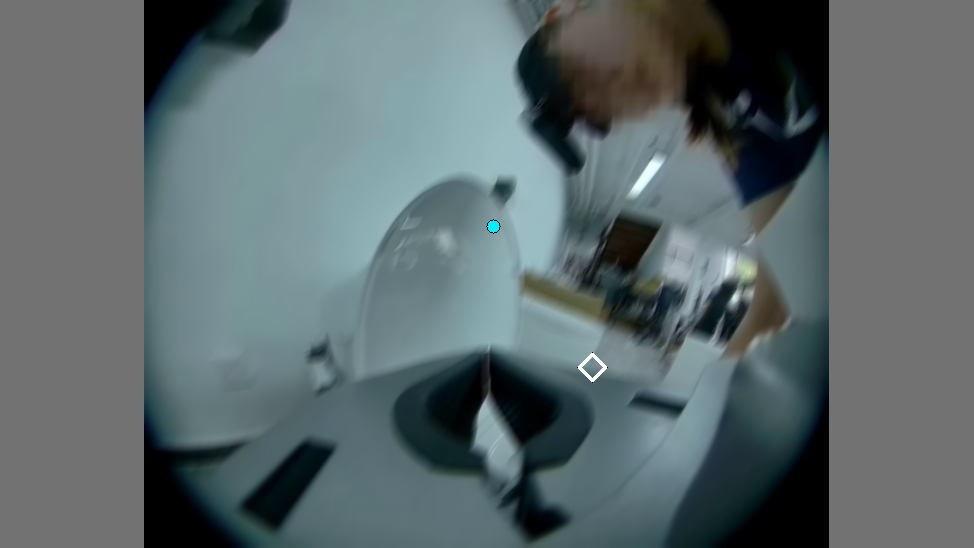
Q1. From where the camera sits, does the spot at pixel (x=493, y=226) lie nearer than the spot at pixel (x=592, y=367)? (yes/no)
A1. yes

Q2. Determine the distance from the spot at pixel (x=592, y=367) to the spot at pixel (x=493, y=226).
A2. roughly 176 centimeters

